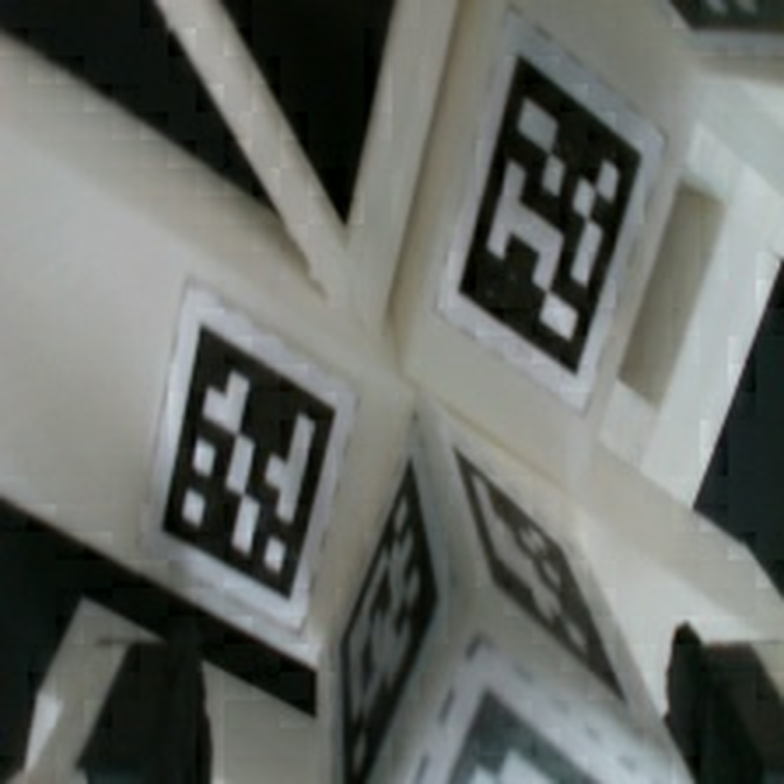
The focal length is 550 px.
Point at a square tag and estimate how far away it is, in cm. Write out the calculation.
Location: (551, 218)
Edge pixels: (470, 191), (636, 234)
Span in pixels = √((636 − 470)² + (234 − 191)²) = 171 px
Real span ≈ 2.4 cm
Distance from the camera = focal length × real span ÷ span in pixels = 550 × 2.4 ÷ 171 = 7.7 cm
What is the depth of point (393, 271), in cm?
8.6
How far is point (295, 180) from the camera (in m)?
0.082
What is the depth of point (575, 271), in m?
0.080
